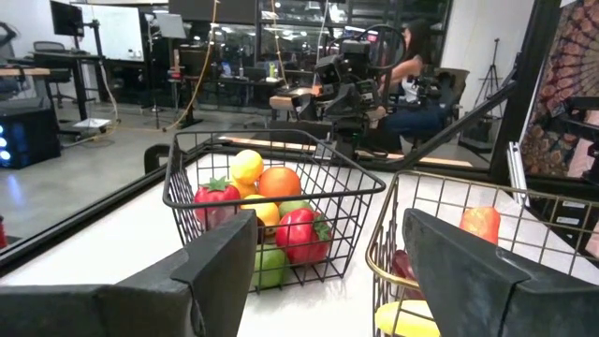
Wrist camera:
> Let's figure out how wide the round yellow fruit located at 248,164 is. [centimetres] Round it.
The round yellow fruit located at 248,164: about 5 centimetres.
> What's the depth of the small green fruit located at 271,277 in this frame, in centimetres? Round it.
Roughly 34 centimetres from the viewpoint.
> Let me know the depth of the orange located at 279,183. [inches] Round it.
The depth is 18 inches.
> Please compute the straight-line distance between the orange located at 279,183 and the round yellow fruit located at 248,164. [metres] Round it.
Roughly 0.06 metres in a straight line.
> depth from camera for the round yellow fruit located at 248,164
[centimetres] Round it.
It's roughly 47 centimetres from the lens.
